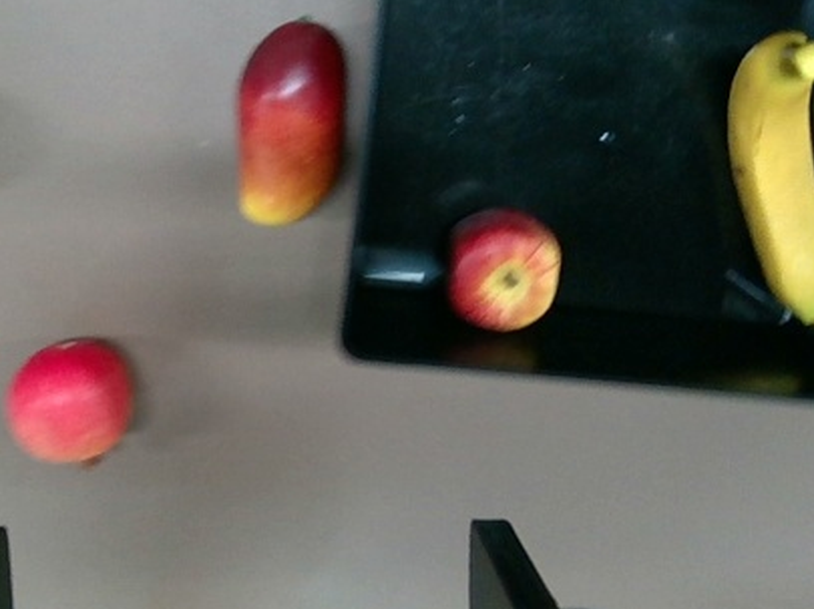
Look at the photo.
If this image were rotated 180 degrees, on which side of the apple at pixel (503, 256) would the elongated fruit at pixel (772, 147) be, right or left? left
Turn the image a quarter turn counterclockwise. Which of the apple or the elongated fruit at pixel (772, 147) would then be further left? the elongated fruit
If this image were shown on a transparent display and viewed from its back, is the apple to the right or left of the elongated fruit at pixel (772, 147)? right
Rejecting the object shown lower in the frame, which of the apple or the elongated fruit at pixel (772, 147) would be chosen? the elongated fruit
